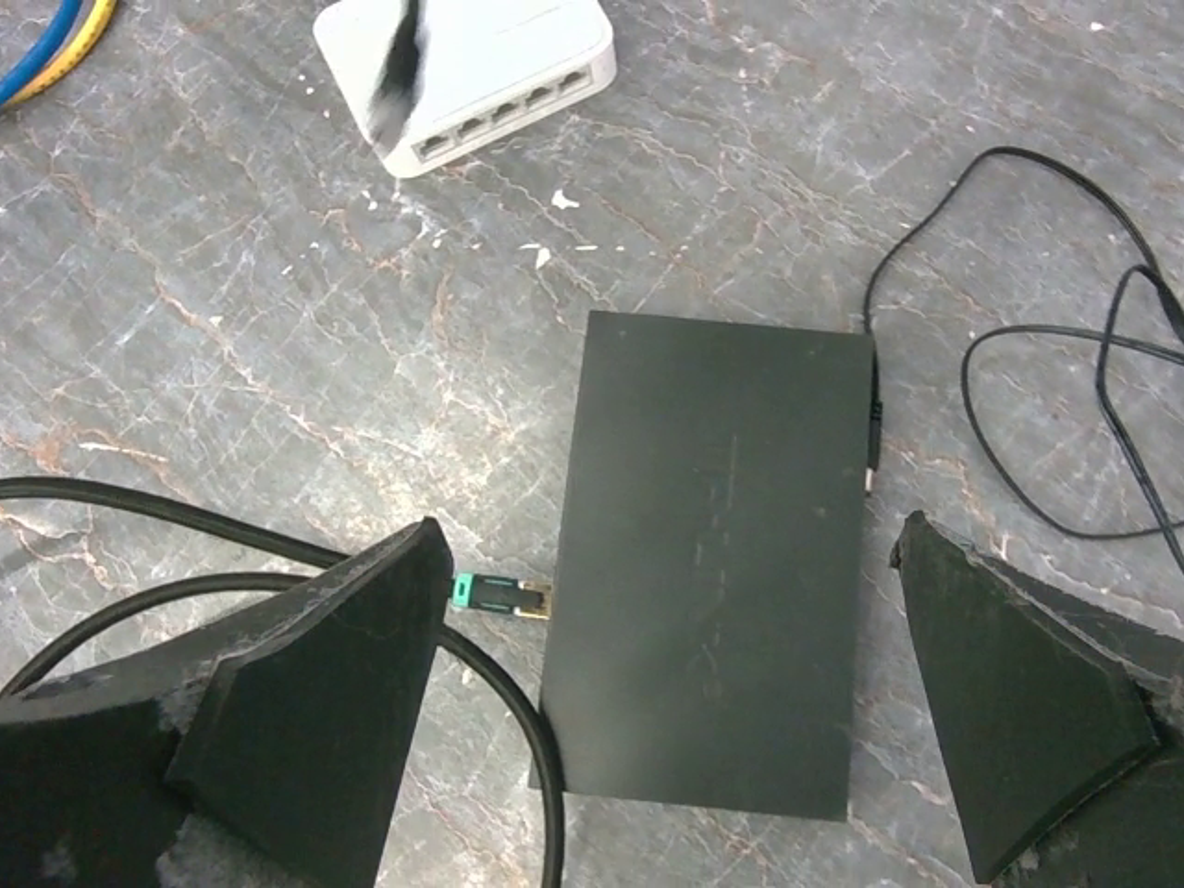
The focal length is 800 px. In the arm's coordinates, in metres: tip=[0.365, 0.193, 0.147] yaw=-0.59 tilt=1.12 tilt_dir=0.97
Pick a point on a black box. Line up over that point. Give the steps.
Black box: pixel (698, 661)
Where the gripper would land: (671, 578)
Offset right in the image ≈ 0.008 m
Offset up in the image ≈ -0.027 m
Image right, in the arm's axes = (cos(yaw), sin(yaw)) = (cos(-0.59), sin(-0.59)) = (0.831, -0.556)
Image up, in the arm's axes = (-sin(yaw), cos(yaw)) = (0.556, 0.831)
Move = offset right × image right + offset up × image up = 0.008 × (0.831, -0.556) + (-0.027) × (0.556, 0.831) = (-0.008, -0.027) m
New position = tip + move = (0.365, 0.193) + (-0.008, -0.027) = (0.357, 0.166) m
Length of the move = √((-0.008)² + (-0.027)²) = 0.028 m
Already lined up (within 0.02 m)? 0.028 ≥ 0.02, so no
